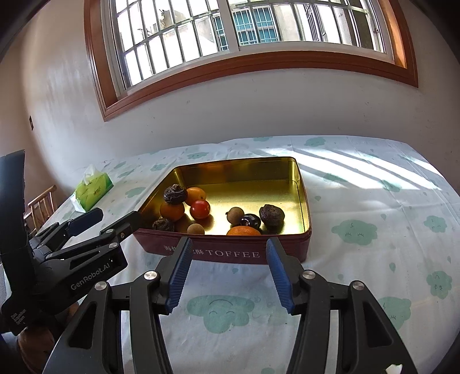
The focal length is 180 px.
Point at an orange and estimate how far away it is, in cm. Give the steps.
Location: (238, 230)
Edge pixels: (228, 230), (258, 230)
Span in pixels = 258 - 228 = 30 px
Real span ≈ 3.2 cm
Distance from the camera = focal length * real span / span in pixels = 180 * 3.2 / 30 = 19.2 cm
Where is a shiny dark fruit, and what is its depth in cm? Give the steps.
Location: (249, 220)
Edge pixels: (241, 218), (261, 223)
Span in pixels = sqrt((261 - 241)^2 + (223 - 218)^2) = 21 px
Real span ≈ 2.7 cm
Distance from the camera = focal length * real span / span in pixels = 180 * 2.7 / 21 = 23.1 cm
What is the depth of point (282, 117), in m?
0.57
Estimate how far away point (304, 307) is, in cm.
6.1
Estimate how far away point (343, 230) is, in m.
0.20
